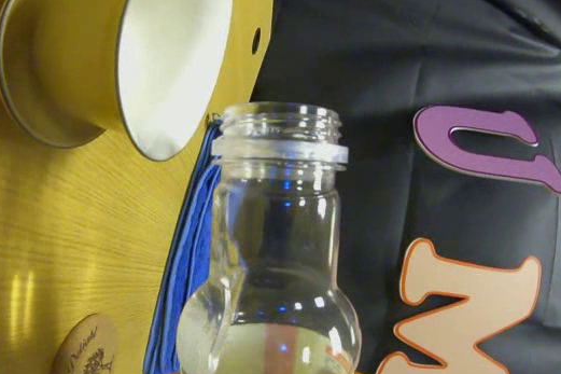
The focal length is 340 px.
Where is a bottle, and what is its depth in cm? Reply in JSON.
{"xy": [269, 333], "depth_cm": 9.2}
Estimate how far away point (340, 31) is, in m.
0.694
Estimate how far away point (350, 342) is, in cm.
10.2
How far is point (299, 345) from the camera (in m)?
0.093
